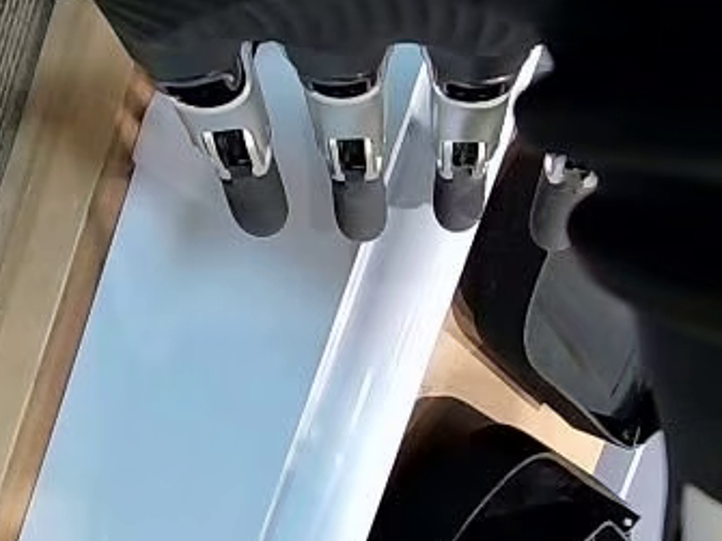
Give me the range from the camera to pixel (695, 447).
5.9 cm
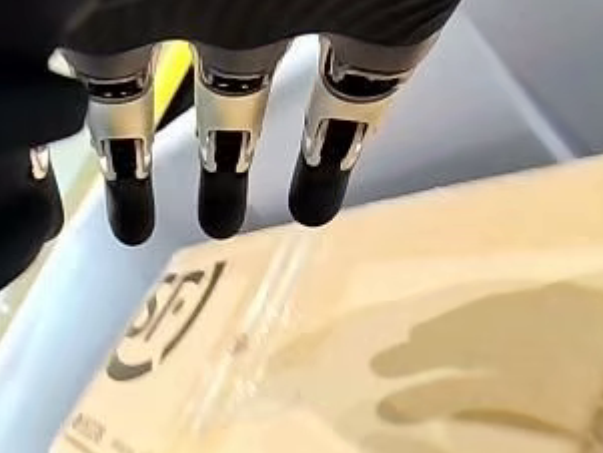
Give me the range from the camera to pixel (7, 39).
5.1 cm
